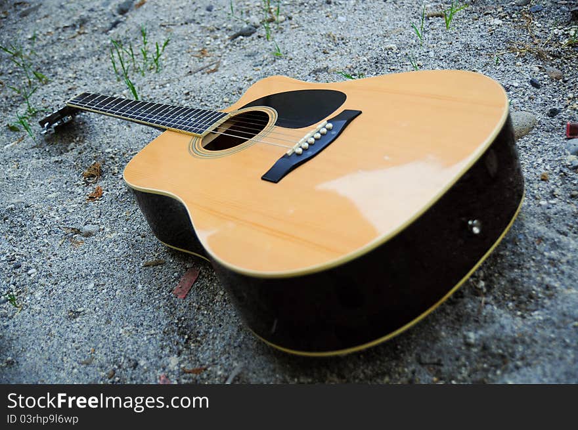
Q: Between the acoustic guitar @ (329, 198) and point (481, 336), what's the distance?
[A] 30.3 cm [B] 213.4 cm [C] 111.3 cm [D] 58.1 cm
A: [A] 30.3 cm
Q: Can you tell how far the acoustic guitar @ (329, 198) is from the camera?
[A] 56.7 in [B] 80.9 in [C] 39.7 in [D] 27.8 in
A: [C] 39.7 in
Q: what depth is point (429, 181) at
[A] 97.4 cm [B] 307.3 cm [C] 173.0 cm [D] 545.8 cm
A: [A] 97.4 cm
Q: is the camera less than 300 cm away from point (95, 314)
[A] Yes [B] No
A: [A] Yes
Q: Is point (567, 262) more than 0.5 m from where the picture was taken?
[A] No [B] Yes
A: [B] Yes
